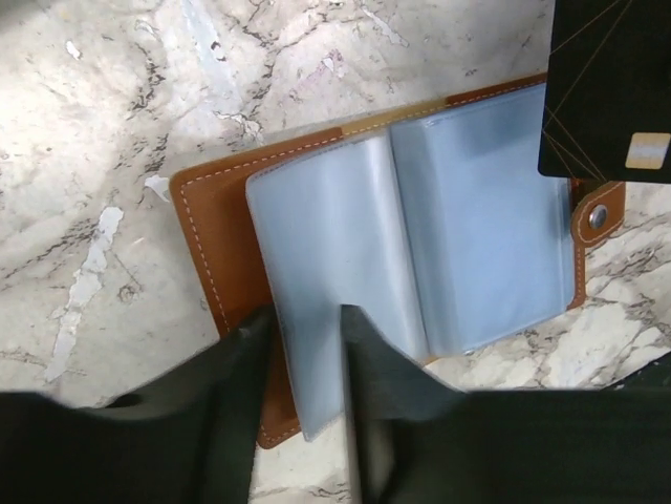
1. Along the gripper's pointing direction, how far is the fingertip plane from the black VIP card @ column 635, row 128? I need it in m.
Approximately 0.021 meters.
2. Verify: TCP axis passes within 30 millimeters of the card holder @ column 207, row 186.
no
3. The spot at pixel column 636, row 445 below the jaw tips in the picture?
Yes.
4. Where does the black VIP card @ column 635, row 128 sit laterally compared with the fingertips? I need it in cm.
Approximately 9.0 centimeters to the right.
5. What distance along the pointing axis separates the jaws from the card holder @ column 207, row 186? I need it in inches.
Around 1.0 inches forward.
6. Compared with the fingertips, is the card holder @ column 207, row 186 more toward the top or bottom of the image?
The card holder @ column 207, row 186 is closer to the top edge than the fingertips.
